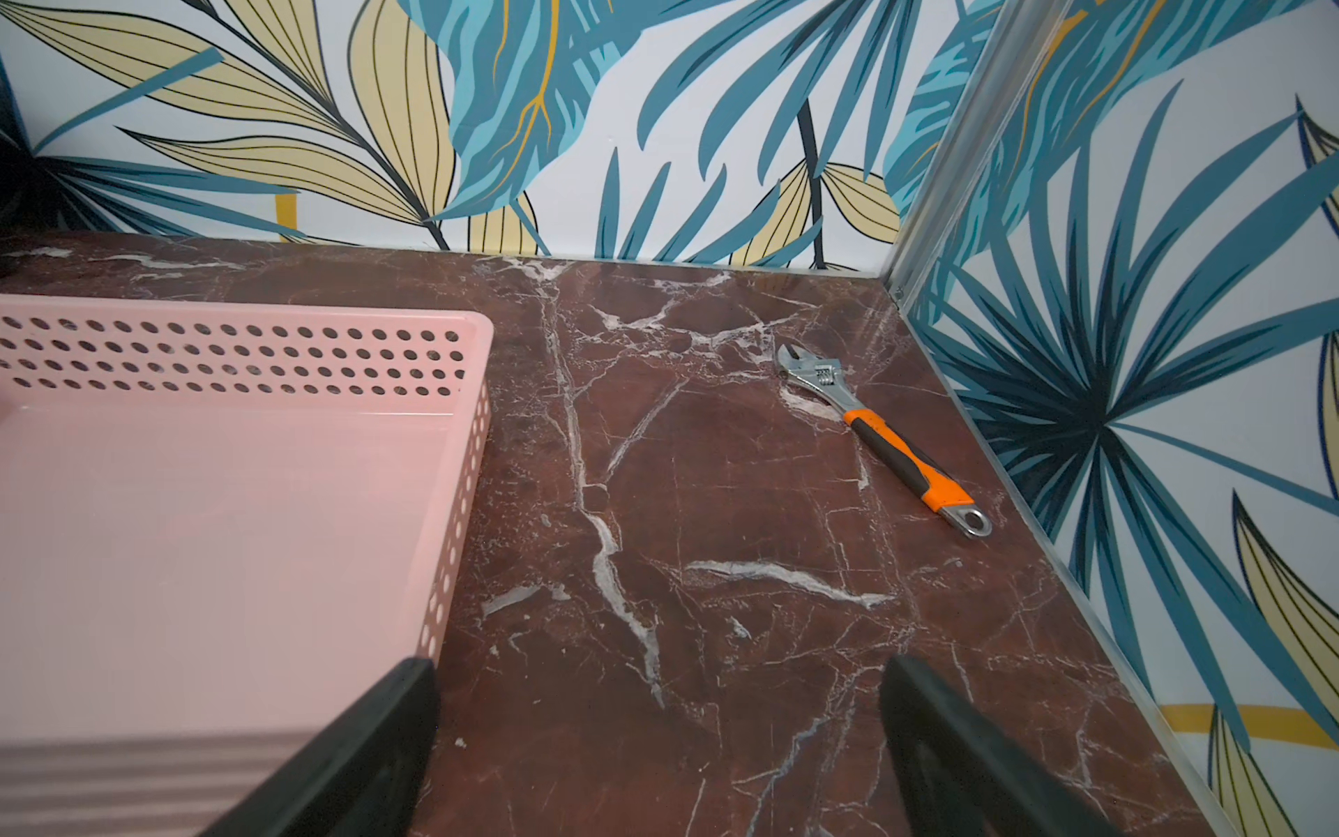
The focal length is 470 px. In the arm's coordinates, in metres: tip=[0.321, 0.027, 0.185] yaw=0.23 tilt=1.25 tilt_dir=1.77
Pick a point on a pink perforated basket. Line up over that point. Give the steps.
Pink perforated basket: pixel (239, 455)
Spot straight below the gripper: (623, 814)
Gap right in the image ≈ -0.263 m
Gap up in the image ≈ 0.168 m
Image right, in the arm's axes = (cos(yaw), sin(yaw)) = (cos(0.23), sin(0.23)) = (0.974, 0.228)
Image up, in the arm's axes = (-sin(yaw), cos(yaw)) = (-0.228, 0.974)
Move = gap right × image right + gap up × image up = -0.263 × (0.974, 0.228) + 0.168 × (-0.228, 0.974) = (-0.294, 0.104) m
New position = tip + move = (0.321, 0.027) + (-0.294, 0.104) = (0.027, 0.131) m
Distance to move = √((-0.294)² + 0.104²) = 0.312 m
Lined up to begin with (within 0.02 m)? 0.312 ≥ 0.02, so no
